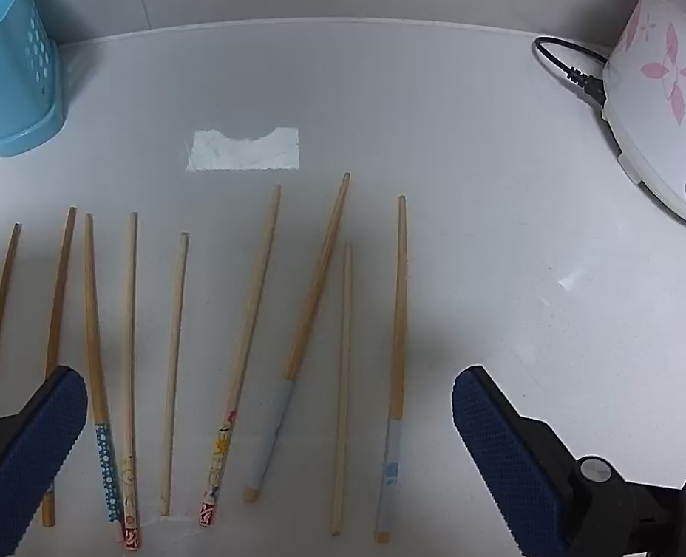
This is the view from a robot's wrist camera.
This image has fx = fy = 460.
### Given point 151,445 and point 284,197, return the one farther from the camera.
(A) point 151,445
(B) point 284,197
B

### Would you say point 565,272 or point 149,404 is farther from the camera?
(A) point 565,272
(B) point 149,404
A

### Quick one: depth of point 550,363?
(A) 69 mm
(B) 624 mm
(C) 299 mm
(D) 143 mm
C

### quick q: point 162,391 under 200 mm from the cam?
(A) Yes
(B) No
B

### Looking at this photo, what's the depth of point 226,43?
(A) 1575 mm
(B) 792 mm
(C) 398 mm
C

